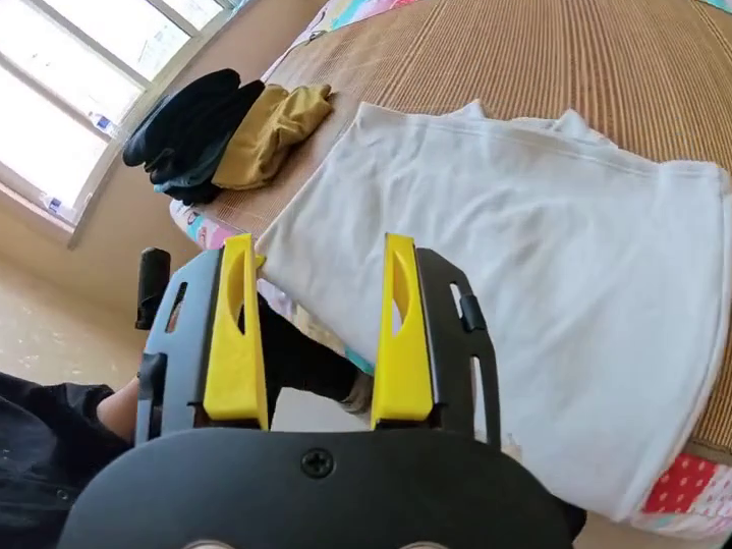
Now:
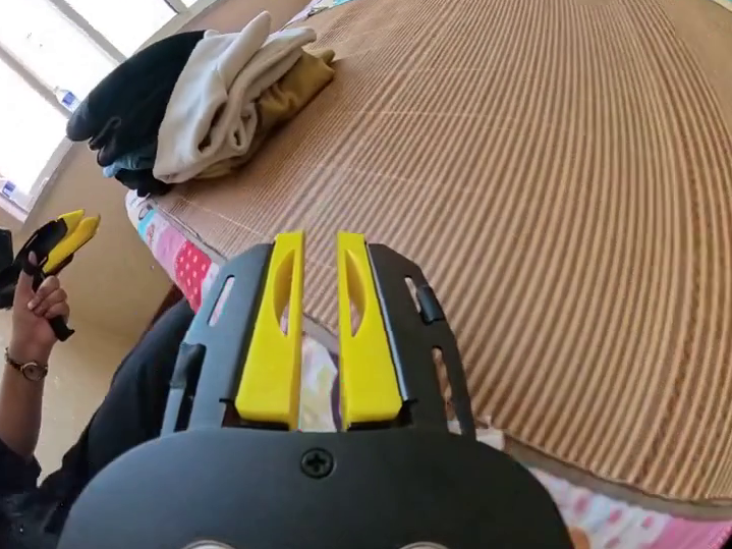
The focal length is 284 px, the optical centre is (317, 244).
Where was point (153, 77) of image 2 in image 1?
[196, 108]
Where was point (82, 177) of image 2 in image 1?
[122, 191]
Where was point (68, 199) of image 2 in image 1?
[111, 210]
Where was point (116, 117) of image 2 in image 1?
[170, 146]
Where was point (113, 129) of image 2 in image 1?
[168, 156]
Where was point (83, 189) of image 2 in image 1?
[123, 202]
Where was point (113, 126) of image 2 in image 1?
[167, 153]
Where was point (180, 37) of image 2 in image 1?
[210, 76]
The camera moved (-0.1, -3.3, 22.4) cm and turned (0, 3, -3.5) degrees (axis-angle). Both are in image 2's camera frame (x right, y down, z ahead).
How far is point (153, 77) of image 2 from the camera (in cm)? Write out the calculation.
Same point in image 1: (196, 108)
Lens distortion: too large to triangulate
Estimated depth ~ 62.0 cm
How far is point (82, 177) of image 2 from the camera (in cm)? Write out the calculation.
Same point in image 1: (122, 191)
Lens distortion: too large to triangulate
Estimated depth ~ 132.7 cm
